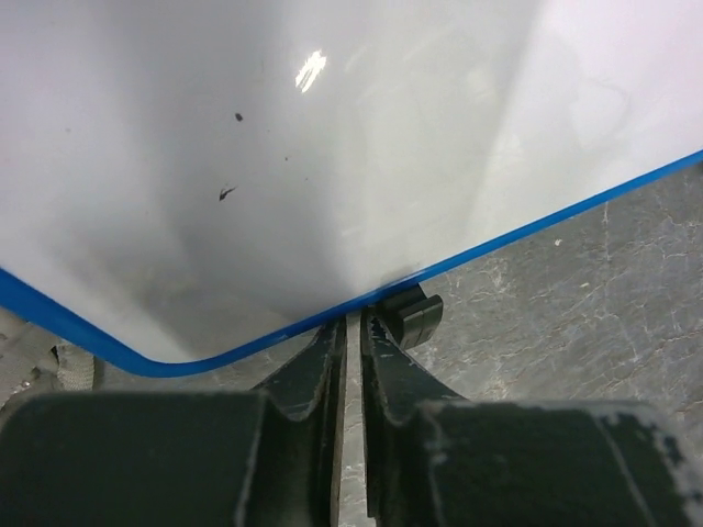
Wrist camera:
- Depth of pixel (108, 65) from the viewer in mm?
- 71 millimeters.
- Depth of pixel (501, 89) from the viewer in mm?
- 97 millimeters.
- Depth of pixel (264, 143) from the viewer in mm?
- 87 millimeters.
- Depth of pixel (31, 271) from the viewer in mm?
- 88 millimeters.
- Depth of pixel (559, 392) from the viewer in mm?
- 195 millimeters.
